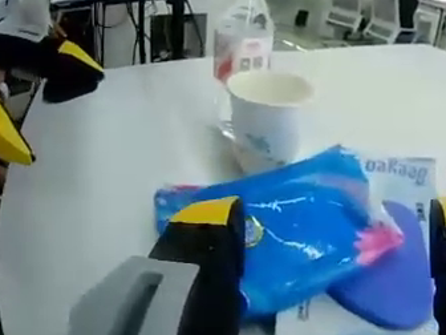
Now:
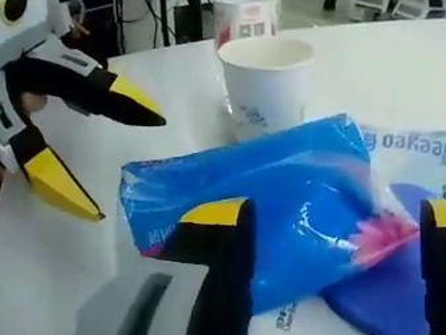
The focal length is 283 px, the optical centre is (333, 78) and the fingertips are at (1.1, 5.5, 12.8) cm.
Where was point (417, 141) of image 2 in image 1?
[396, 166]
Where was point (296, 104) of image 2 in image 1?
[296, 134]
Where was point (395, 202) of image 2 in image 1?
[386, 215]
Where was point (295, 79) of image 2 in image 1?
[297, 113]
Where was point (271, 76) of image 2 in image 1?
[277, 111]
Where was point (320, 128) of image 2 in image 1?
[325, 158]
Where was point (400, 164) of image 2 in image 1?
[382, 185]
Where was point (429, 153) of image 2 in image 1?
[405, 176]
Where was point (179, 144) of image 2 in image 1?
[181, 163]
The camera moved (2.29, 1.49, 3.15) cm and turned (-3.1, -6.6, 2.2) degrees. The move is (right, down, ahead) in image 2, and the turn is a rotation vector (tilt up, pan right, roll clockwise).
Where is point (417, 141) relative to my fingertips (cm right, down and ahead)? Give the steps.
Same point in image 1: (396, 166)
Lens distortion: small
Without the rotation = (396, 166) rotated by (3.1, 6.6, -2.2) degrees = (433, 149)
Parallax in x = 433 - 417 = 16 px
Pixels from centre = 433 - 333 = 100 px
Depth = (focal length * move right - pixels from centre * move ahead) / parallax = (283 * 2.29 - 100 * 3.15) / 16 = (648.07 - 315) / 16 = 333.07 / 16 = 20.8 cm
Right of the camera ~ 6.4 cm
Down from the camera ~ 4.9 cm
Offset = (right, down, depth) - fingertips = (6.4, 4.9, 20.8) - (1.1, 5.5, 12.8) = (5.3, -0.6, 8.0) cm
Is that point where the fingertips would close? no
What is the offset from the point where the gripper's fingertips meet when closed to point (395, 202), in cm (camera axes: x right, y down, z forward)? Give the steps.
Same point in image 1: (386, 215)
Lens distortion: significant, but it mostly cancels in the depth
Without the rotation = (386, 215) rotated by (3.1, 6.6, -2.2) degrees = (424, 198)
Parallax in x = 424 - 395 = 29 px
Pixels from centre = 424 - 333 = 91 px
Depth = (focal length * move right - pixels from centre * move ahead) / parallax = (283 * 2.29 - 91 * 3.15) / 29 = (648.07 - 286.65) / 29 = 361.42 / 29 = 12.5 cm
Right of the camera ~ 2.9 cm
Down from the camera ~ 5.9 cm
Offset = (right, down, depth) - fingertips = (2.9, 5.9, 12.5) - (1.1, 5.5, 12.8) = (1.8, 0.4, -0.3) cm
Is that point where the fingertips would close? yes
